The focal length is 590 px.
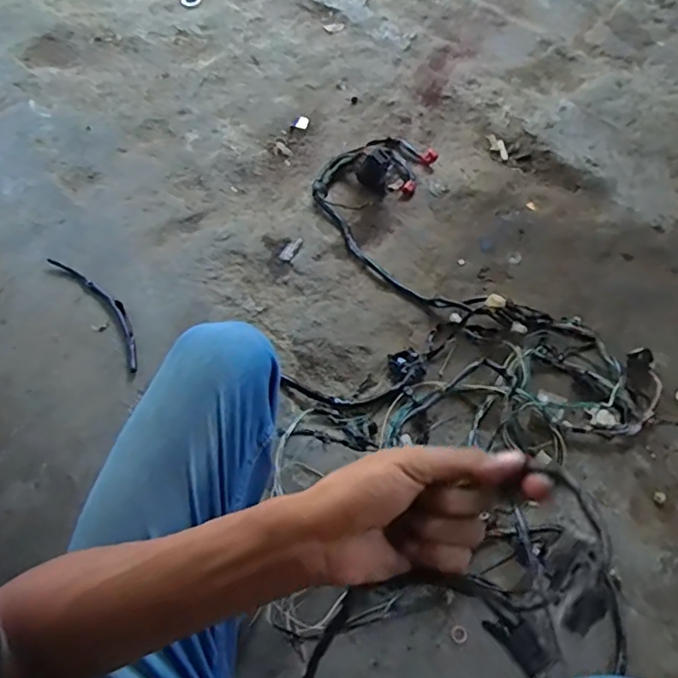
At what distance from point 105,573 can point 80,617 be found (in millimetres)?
31

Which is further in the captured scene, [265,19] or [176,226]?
[265,19]

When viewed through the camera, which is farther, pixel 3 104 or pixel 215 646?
pixel 3 104

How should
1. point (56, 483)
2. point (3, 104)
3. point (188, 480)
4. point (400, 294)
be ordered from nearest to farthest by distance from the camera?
point (188, 480)
point (56, 483)
point (400, 294)
point (3, 104)

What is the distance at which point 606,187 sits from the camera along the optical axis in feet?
3.713

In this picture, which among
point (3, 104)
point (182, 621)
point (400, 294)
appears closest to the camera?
point (182, 621)

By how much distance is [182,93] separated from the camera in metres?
1.247

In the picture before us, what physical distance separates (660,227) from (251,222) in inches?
29.71

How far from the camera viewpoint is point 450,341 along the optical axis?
38.61 inches

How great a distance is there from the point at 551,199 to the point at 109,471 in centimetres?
94.5

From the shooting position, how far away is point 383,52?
1302 millimetres

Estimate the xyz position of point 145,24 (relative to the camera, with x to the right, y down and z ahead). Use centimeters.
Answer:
(-44.0, -71.7, 134.7)

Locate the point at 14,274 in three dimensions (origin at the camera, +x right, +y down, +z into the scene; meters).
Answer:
(-0.560, -0.111, 1.018)

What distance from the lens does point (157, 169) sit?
1.131 metres

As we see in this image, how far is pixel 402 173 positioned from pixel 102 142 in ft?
1.959

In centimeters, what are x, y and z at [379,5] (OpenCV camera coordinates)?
(9.6, -78.4, 138.9)

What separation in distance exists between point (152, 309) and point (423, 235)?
1.634ft

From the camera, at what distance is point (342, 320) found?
0.993 m

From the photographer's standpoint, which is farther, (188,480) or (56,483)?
(56,483)

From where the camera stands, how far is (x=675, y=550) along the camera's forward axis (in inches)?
32.35

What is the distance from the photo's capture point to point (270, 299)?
1.011 meters

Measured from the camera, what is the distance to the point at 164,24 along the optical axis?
1.353 m

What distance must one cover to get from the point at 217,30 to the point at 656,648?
1.417 m
